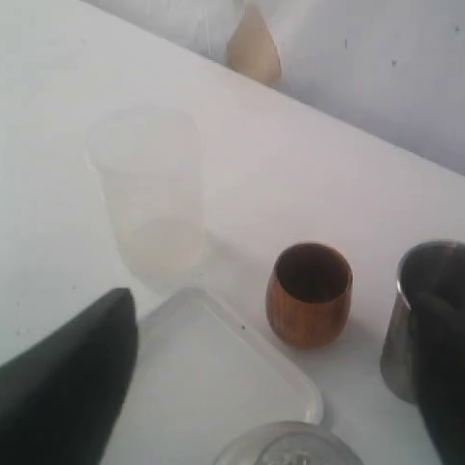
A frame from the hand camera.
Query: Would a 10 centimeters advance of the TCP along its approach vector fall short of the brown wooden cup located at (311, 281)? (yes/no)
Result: Yes.
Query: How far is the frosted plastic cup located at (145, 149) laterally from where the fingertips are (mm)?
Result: left by 127
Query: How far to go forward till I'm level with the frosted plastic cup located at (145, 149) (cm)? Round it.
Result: 35
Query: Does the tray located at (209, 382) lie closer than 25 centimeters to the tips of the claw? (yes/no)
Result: No.
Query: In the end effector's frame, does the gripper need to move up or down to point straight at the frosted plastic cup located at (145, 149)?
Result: down
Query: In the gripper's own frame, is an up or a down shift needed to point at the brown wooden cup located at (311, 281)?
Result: down
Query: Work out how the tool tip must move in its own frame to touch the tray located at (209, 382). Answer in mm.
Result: left by 63, down by 206, forward by 238
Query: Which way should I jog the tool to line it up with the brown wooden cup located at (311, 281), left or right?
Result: right
